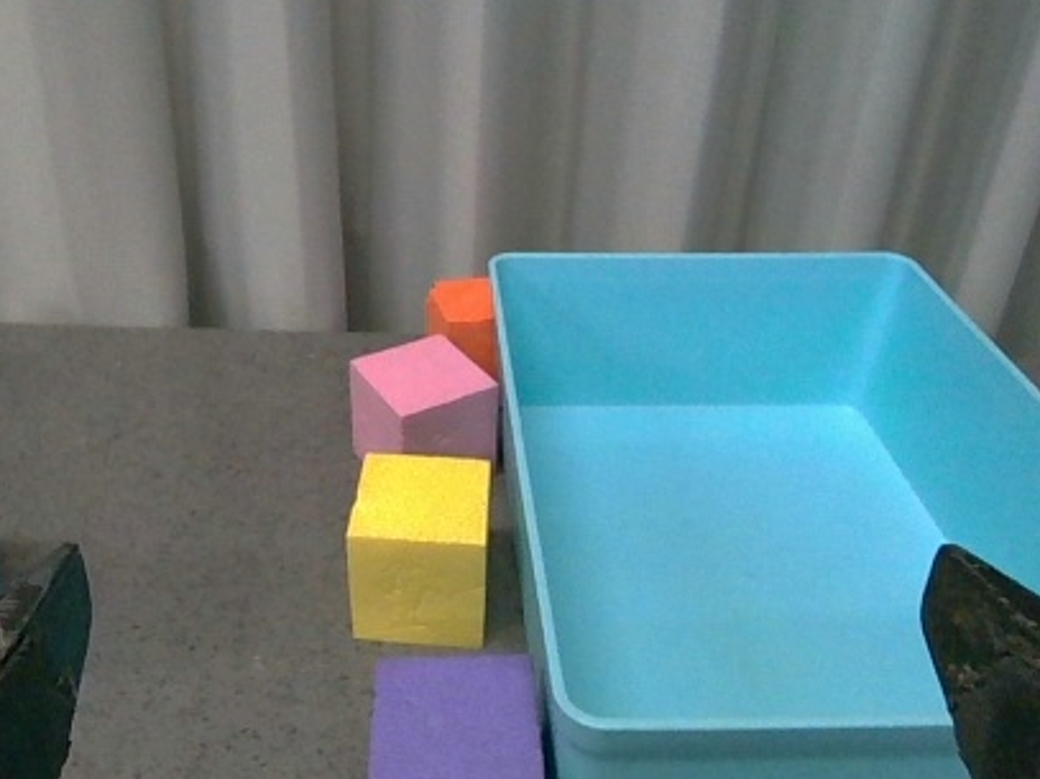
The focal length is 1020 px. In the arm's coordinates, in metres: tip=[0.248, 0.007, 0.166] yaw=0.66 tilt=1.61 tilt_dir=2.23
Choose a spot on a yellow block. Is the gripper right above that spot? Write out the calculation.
Yellow block: pixel (415, 537)
Spot straight below the gripper: below the picture
Error right in the picture ≈ -0.009 m
Error up in the picture ≈ 0.263 m
Picture right, in the arm's axes = (cos(yaw), sin(yaw)) = (cos(0.66), sin(0.66)) = (0.790, 0.613)
Picture up, in the arm's axes = (-sin(yaw), cos(yaw)) = (-0.613, 0.790)
Move = error right · picture right + error up · picture up = -0.009 · (0.790, 0.613) + 0.263 · (-0.613, 0.790) = (-0.168, 0.202) m
New position = tip + move = (0.248, 0.007) + (-0.168, 0.202) = (0.080, 0.209) m
Distance to move = √((-0.168)² + 0.202²) = 0.263 m
Lined up (within 0.02 m)? 0.263 ≥ 0.02, so no
